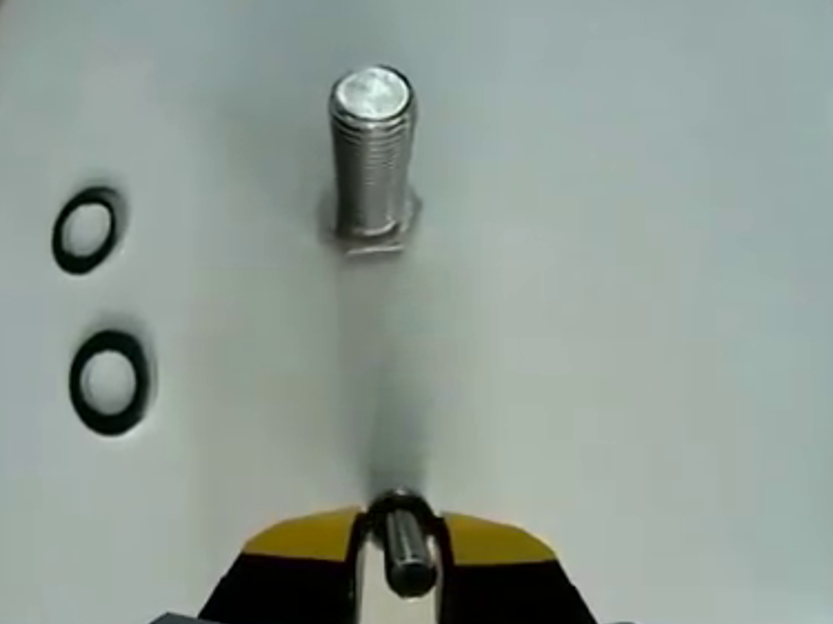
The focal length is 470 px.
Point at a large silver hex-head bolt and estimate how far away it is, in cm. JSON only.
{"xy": [374, 207], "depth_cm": 12.7}
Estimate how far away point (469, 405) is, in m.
0.144
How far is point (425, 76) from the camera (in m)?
0.174
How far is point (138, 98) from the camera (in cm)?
16.8
